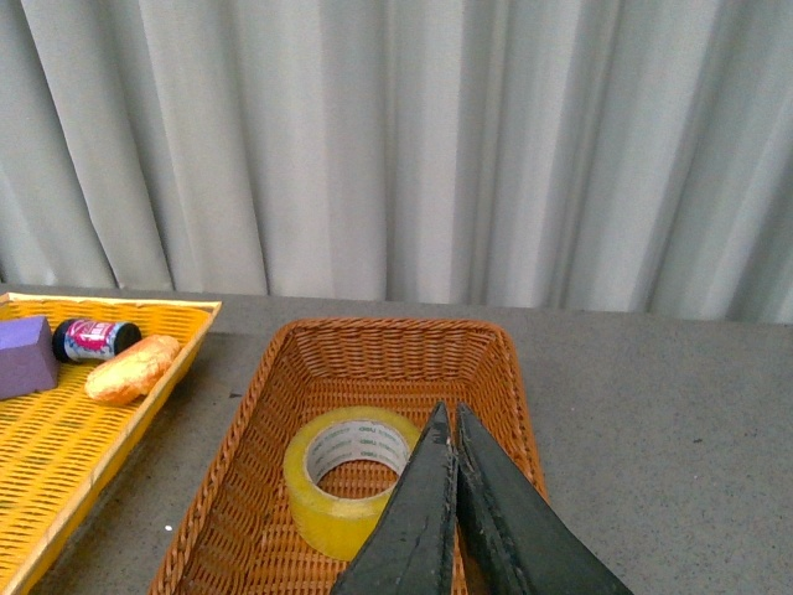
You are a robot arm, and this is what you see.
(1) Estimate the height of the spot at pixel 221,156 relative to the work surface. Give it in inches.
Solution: roughly 8.1 inches
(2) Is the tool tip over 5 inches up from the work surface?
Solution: yep
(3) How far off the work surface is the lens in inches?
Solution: roughly 13.6 inches
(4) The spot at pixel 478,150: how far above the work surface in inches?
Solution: roughly 8.2 inches
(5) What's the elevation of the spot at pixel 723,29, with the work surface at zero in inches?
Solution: roughly 13.5 inches
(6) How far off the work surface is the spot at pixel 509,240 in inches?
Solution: roughly 3.5 inches
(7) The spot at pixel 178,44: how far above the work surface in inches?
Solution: roughly 12.9 inches
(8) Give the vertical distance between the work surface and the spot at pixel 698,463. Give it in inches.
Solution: roughly 0.0 inches
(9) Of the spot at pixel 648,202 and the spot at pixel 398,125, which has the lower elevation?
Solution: the spot at pixel 648,202
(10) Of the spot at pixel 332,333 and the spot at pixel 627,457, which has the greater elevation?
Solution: the spot at pixel 332,333
